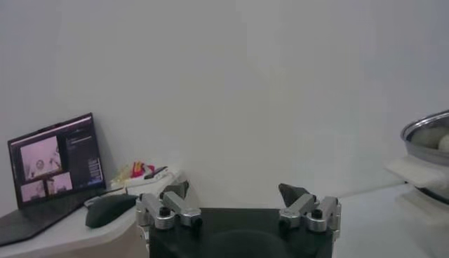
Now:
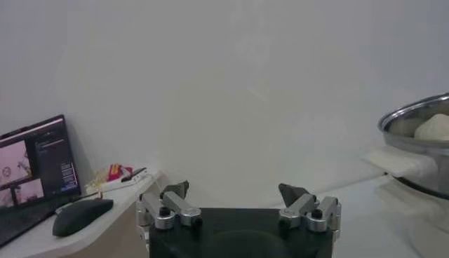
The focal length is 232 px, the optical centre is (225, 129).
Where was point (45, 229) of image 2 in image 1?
[78, 219]
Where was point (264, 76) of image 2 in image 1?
[284, 80]
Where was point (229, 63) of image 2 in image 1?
[250, 67]
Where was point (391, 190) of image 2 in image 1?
[412, 200]
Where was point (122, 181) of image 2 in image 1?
[145, 178]
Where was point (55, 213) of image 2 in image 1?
[84, 205]
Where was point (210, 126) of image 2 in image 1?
[230, 128]
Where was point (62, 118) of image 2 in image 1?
[91, 117]
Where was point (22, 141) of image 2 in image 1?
[55, 137]
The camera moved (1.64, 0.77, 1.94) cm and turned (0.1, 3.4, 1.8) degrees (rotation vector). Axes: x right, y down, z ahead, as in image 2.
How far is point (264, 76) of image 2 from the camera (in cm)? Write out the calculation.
In image 1: (284, 80)
Lens distortion: small
Without the rotation = (284, 80) rotated by (-0.1, -3.4, -1.8) degrees = (268, 79)
Parallax in x = 268 − 264 = 4 px, too small to triangulate
Depth by eye ≈ 62.6 cm
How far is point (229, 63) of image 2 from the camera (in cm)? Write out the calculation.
In image 1: (250, 67)
Lens distortion: small
Without the rotation = (250, 67) rotated by (-0.1, -3.4, -1.8) degrees = (234, 67)
Parallax in x = 234 − 229 = 5 px, too small to triangulate
Depth by eye ≈ 63.1 cm
